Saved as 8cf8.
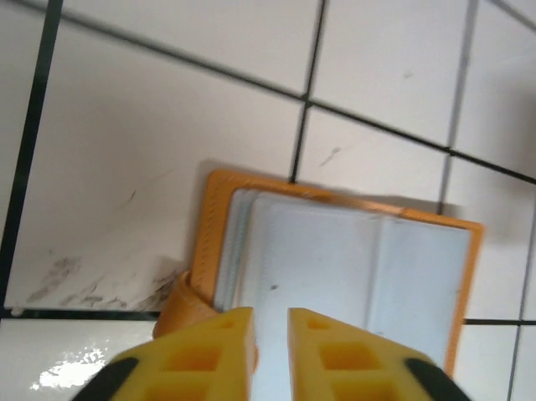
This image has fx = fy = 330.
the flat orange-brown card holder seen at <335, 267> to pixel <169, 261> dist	7.4 cm
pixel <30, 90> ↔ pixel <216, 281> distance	9.2 cm
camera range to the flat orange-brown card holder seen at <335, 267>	15.3 cm
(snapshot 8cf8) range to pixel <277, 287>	14.1 cm
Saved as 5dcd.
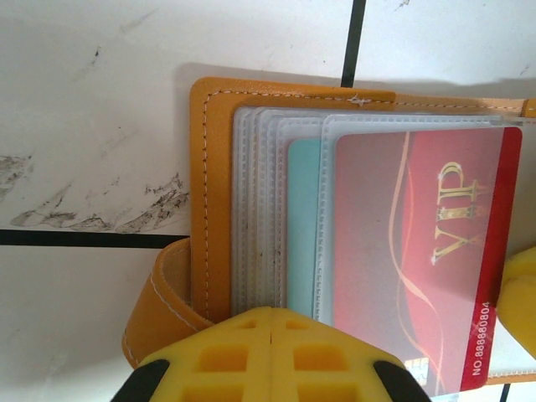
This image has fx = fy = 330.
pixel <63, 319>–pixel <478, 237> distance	11.6 cm
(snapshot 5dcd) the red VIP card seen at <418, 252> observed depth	9.2 cm
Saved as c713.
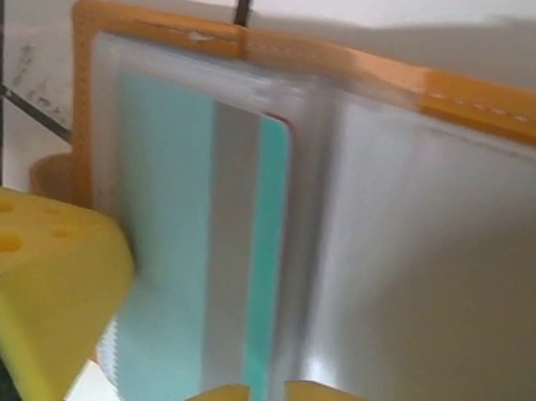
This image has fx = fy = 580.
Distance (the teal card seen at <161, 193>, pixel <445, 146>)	6.3 cm
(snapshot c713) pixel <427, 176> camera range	9.3 cm
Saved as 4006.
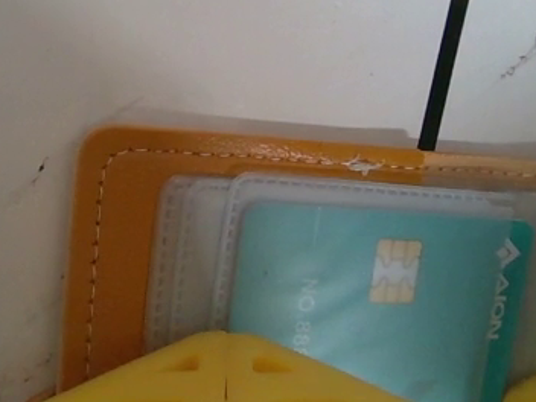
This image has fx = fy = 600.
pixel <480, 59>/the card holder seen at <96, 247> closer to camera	the card holder seen at <96, 247>
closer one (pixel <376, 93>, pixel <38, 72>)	pixel <38, 72>
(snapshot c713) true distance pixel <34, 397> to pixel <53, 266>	2.5 cm
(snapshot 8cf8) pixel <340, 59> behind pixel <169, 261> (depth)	2.8 cm
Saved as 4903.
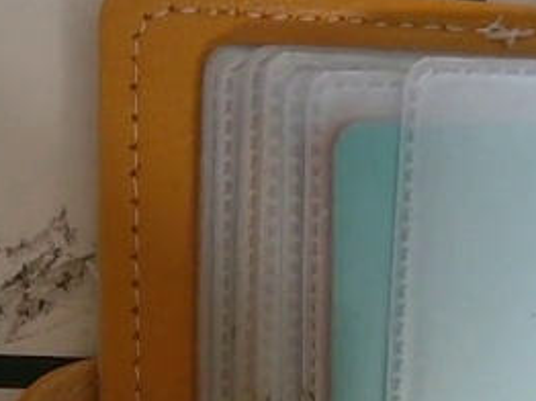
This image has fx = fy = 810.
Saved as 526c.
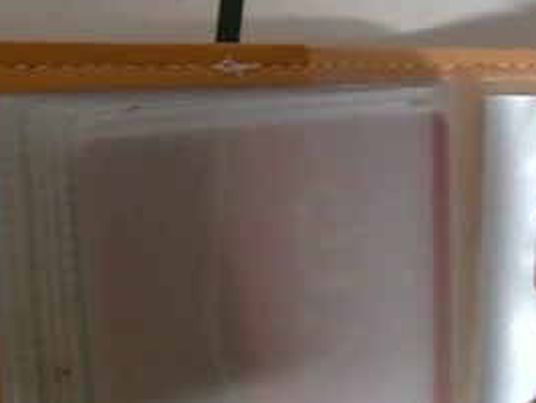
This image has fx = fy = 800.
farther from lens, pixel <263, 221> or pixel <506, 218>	pixel <506, 218>
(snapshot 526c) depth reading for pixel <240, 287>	10.9 cm
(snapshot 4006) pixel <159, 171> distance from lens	8.8 cm
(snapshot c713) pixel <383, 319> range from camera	10.1 cm
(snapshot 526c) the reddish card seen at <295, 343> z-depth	11.3 cm
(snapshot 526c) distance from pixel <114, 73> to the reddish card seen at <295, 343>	4.5 cm
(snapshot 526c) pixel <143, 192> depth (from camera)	10.3 cm
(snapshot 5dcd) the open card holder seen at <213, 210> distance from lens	8.5 cm
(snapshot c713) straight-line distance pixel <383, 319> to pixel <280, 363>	2.5 cm
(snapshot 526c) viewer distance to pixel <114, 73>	10.8 cm
